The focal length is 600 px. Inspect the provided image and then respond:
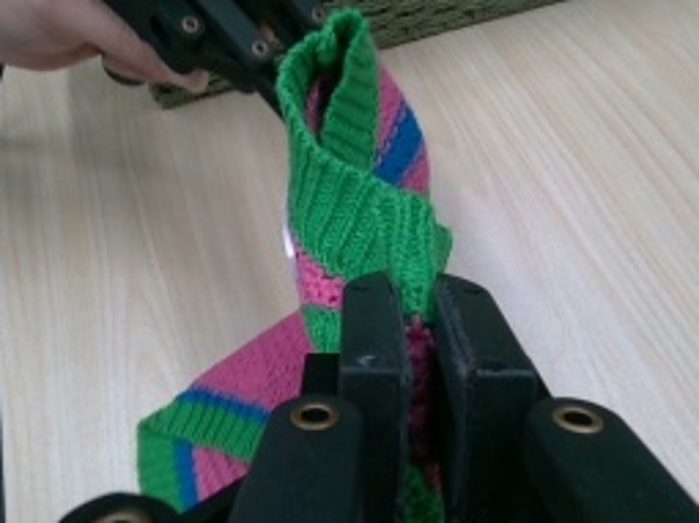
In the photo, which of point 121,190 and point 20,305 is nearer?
point 20,305

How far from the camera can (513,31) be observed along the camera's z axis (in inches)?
15.31

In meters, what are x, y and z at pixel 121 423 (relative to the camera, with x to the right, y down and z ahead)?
(-0.102, 0.072, 0.264)

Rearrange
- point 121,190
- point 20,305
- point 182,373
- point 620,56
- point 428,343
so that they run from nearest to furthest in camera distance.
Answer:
point 428,343, point 182,373, point 20,305, point 121,190, point 620,56

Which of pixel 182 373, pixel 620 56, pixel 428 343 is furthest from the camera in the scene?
pixel 620 56

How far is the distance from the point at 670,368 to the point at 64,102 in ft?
1.234

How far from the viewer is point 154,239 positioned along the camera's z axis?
31.9 cm

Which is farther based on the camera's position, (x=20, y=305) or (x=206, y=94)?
(x=206, y=94)

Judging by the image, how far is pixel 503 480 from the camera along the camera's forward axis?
7.4cm

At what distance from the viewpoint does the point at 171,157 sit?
35.0 cm

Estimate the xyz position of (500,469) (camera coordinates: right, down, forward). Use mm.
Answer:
(19, 26, 74)

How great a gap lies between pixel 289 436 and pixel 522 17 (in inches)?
15.58

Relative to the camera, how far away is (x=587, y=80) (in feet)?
1.184

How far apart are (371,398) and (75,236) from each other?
0.292 m

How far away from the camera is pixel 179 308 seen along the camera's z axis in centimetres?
29.5

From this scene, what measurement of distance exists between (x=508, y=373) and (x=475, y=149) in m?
0.280

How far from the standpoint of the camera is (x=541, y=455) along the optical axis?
0.064m

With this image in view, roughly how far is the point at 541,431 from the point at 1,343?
29.6cm

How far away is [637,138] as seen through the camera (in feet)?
1.095

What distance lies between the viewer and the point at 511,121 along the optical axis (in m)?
0.347

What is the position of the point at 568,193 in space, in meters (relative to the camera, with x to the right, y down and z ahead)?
(0.116, -0.036, 0.316)

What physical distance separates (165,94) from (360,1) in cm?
12.9

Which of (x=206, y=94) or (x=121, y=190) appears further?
(x=206, y=94)
